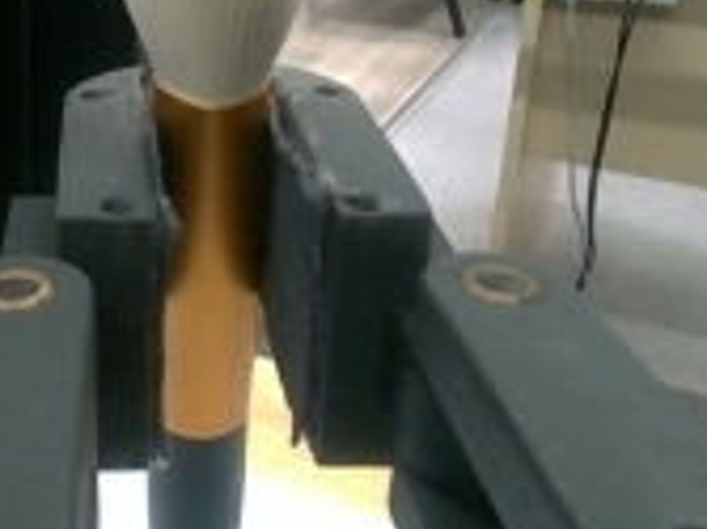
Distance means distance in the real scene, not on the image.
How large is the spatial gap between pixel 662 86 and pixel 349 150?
147.6 cm

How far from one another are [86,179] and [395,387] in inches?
1.31

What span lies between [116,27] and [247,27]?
143.6 cm

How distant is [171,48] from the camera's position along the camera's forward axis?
8.7 centimetres

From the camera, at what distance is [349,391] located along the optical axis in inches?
3.40

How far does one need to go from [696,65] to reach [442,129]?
1129 millimetres

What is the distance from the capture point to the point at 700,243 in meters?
2.151

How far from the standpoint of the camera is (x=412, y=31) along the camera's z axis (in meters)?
3.365

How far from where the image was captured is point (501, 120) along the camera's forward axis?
8.579 feet

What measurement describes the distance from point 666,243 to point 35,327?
2.181 meters

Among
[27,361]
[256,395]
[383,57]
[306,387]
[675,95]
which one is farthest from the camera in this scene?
[383,57]

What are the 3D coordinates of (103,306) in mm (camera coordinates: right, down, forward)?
(-22, 4, 79)

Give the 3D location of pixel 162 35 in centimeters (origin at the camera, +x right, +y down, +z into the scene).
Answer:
(-1.8, -2.2, 8.6)

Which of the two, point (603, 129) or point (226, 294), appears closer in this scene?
point (226, 294)

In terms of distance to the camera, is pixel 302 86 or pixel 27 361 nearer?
pixel 27 361

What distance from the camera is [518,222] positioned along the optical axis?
1744 millimetres

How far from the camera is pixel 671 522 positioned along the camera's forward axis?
5.7 cm

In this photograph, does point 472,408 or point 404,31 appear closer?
point 472,408

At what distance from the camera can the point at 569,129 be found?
5.094ft

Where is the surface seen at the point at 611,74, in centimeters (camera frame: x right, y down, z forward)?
(37.6, -29.0, 148.3)

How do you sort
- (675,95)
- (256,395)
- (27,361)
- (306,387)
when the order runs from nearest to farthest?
(27,361), (306,387), (256,395), (675,95)

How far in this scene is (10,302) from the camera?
0.068 meters
